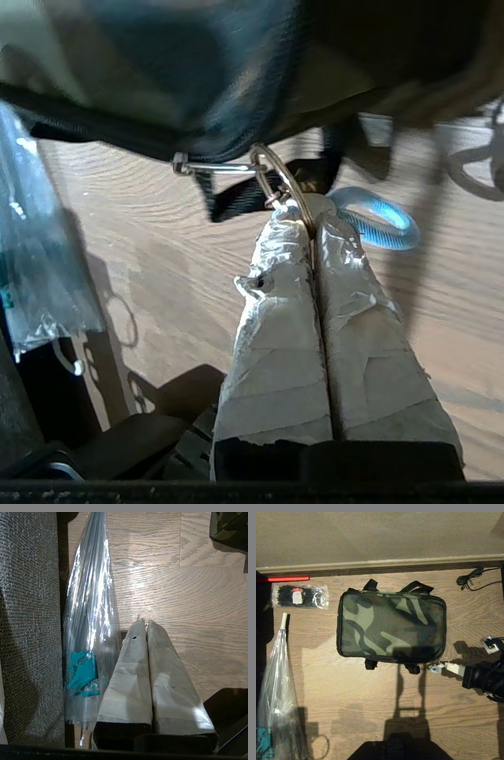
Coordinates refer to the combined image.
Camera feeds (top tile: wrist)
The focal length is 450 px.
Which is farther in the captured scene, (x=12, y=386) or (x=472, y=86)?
(x=12, y=386)

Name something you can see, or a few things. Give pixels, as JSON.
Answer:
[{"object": "metal ring", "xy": [279, 181]}]

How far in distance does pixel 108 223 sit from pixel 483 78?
0.446 metres

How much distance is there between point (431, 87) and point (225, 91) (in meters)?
0.165

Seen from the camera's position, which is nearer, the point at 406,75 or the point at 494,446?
the point at 406,75

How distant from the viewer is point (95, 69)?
157mm

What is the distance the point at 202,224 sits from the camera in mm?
433

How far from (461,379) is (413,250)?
0.097 metres

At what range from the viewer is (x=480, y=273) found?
0.266 metres

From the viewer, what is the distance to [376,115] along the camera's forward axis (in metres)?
0.271

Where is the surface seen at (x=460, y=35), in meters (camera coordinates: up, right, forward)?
(0.102, 0.098, 0.208)

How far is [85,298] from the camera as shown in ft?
2.201

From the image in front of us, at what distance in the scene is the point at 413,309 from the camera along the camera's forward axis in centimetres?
30.7

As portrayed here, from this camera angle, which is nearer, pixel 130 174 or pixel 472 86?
pixel 472 86

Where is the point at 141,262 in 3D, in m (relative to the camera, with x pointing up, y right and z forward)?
(-0.013, -0.130, 0.541)

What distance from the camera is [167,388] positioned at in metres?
0.628

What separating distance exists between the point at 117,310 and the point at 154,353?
84 millimetres

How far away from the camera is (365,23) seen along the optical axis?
0.140 m
